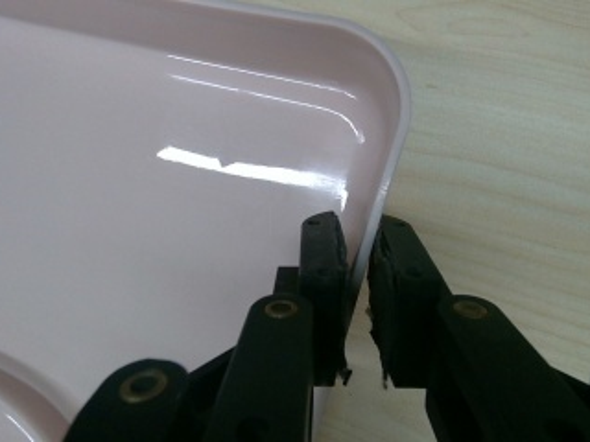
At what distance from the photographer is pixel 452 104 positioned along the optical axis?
0.616ft

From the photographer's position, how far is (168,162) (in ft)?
0.622

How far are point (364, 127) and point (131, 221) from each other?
0.117 meters

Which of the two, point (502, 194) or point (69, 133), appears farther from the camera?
point (69, 133)

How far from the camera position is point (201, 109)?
0.186 metres

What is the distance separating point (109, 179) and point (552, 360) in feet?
0.732

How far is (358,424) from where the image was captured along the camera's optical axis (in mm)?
195

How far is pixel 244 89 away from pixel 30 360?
169 millimetres

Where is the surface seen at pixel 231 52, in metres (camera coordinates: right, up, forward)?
(-0.027, 0.073, 0.174)

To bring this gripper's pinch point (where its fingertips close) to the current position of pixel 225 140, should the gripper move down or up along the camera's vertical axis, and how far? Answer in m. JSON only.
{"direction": "up", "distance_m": 0.045}

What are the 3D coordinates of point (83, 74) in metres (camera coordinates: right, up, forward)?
(-0.102, 0.071, 0.199)

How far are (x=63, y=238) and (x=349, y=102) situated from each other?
15.4 centimetres

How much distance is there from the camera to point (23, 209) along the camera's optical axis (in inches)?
8.24

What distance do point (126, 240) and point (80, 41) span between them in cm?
10.0

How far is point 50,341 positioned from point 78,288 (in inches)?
1.20

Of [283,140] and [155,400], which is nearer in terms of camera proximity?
[155,400]

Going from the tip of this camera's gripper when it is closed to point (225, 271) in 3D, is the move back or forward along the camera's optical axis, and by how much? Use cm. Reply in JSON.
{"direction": "forward", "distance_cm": 7.1}

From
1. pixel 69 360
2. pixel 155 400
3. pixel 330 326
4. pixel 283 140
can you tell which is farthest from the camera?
pixel 69 360

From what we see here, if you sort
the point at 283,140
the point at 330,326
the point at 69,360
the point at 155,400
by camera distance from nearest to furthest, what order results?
the point at 155,400 < the point at 330,326 < the point at 283,140 < the point at 69,360

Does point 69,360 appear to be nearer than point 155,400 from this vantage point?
No

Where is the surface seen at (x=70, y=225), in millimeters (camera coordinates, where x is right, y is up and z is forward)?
(-110, -2, 203)

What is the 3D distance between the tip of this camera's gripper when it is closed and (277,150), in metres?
0.081

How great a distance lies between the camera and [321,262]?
0.085m

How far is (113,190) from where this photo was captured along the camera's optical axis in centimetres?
19.7

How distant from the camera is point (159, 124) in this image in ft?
0.625

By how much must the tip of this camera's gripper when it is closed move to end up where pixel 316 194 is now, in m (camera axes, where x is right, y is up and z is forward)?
(-0.006, 0.020, 0.061)

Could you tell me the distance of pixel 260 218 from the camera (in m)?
0.179
